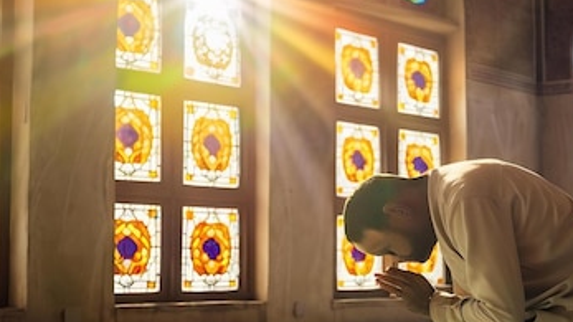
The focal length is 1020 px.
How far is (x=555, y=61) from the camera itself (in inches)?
416

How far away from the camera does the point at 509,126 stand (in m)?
10.2

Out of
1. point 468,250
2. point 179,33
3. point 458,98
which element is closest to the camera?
point 468,250

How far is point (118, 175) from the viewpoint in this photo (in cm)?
757

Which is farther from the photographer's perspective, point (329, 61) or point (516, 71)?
point (516, 71)

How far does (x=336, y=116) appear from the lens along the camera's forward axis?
888 centimetres

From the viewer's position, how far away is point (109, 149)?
7.25 metres

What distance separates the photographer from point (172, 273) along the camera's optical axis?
776 cm

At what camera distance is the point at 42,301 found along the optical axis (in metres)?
6.83

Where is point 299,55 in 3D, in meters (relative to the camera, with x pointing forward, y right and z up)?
(8.49, 0.11, 0.87)

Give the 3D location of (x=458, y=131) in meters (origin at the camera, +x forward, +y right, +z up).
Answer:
(9.75, 1.65, 0.29)

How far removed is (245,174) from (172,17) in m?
1.37

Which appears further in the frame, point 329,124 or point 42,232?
point 329,124

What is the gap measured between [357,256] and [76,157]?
9.69 ft

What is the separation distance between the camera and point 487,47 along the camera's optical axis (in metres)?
10.1

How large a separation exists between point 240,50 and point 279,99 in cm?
55

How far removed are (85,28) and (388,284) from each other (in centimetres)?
482

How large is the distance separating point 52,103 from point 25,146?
1.15ft

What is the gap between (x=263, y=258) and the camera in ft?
26.7

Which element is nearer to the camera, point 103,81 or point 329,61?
point 103,81

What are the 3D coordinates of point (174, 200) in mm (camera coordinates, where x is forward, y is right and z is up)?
(7856, -858, -305)

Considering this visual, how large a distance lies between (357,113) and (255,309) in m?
2.13

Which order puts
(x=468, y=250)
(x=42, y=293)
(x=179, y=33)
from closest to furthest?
(x=468, y=250), (x=42, y=293), (x=179, y=33)
